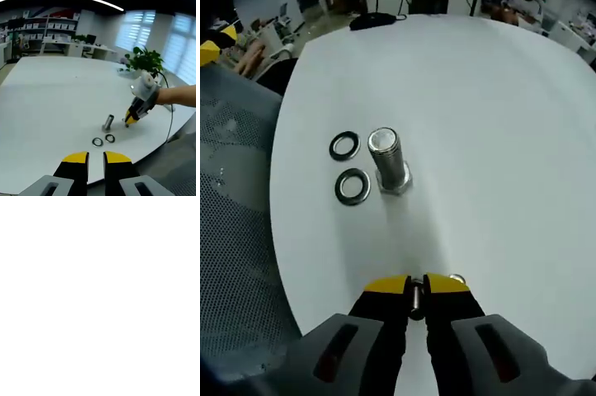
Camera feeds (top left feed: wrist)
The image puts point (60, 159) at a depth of 23 cm.
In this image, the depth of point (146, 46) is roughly 281 cm.
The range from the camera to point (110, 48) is 443 cm.
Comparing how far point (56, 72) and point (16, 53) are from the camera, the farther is point (16, 53).
